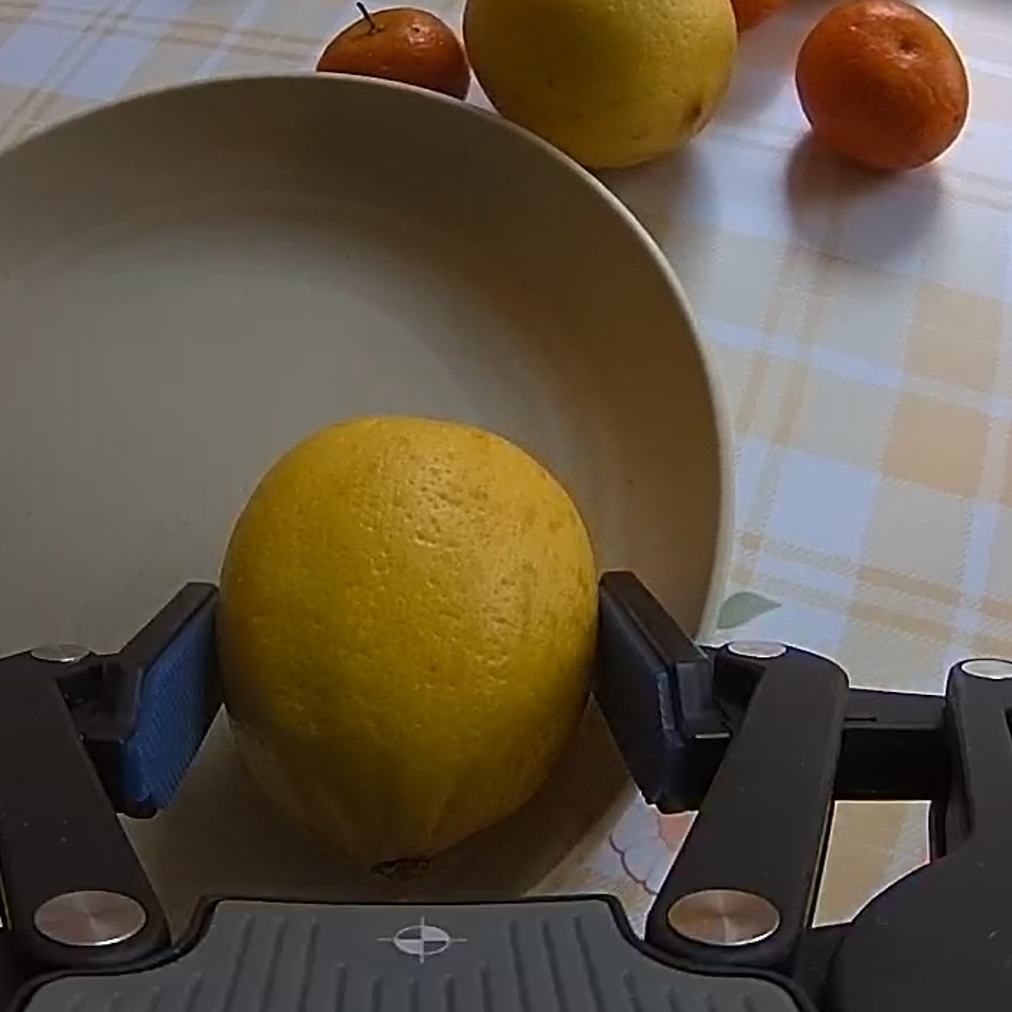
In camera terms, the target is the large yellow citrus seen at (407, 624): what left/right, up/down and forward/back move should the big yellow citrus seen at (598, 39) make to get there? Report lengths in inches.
1.5 in left, 3.5 in down, 3.6 in back
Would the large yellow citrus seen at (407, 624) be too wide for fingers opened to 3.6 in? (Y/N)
N
